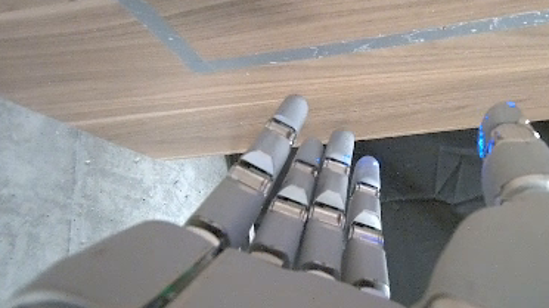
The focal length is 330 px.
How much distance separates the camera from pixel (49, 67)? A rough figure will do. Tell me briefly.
Looking through the camera, pixel (49, 67) is about 36 cm away.
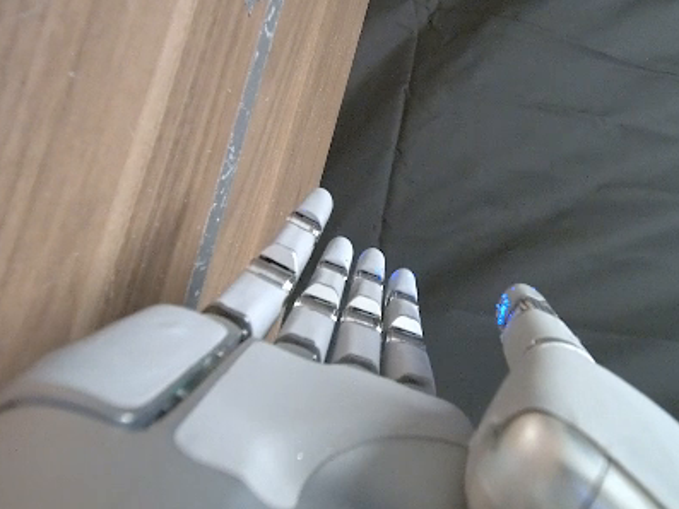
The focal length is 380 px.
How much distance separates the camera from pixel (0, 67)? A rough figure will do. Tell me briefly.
Looking through the camera, pixel (0, 67) is about 11 cm away.
